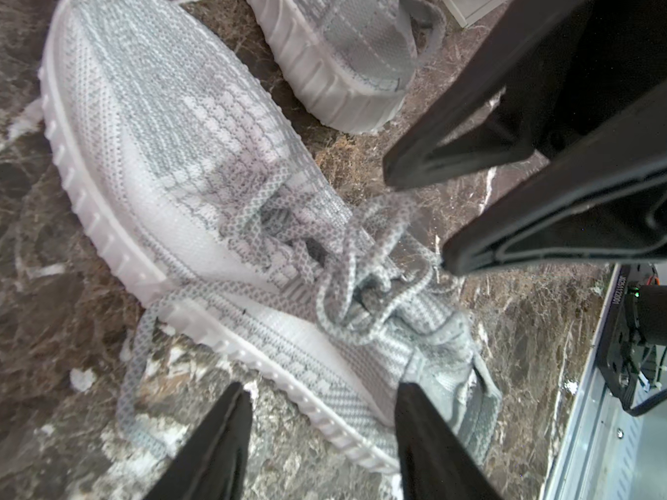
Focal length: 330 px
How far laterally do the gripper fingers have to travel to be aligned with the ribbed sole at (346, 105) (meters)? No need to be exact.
right: 0.01 meters

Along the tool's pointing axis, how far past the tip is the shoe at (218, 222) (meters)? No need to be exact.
around 0.05 meters

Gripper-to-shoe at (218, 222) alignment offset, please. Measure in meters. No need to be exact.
left: 0.04 meters, up: 0.03 meters

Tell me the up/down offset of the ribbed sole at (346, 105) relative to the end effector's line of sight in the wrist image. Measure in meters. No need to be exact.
up: 0.06 meters

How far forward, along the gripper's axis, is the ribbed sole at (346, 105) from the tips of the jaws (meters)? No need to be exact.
around 0.12 meters

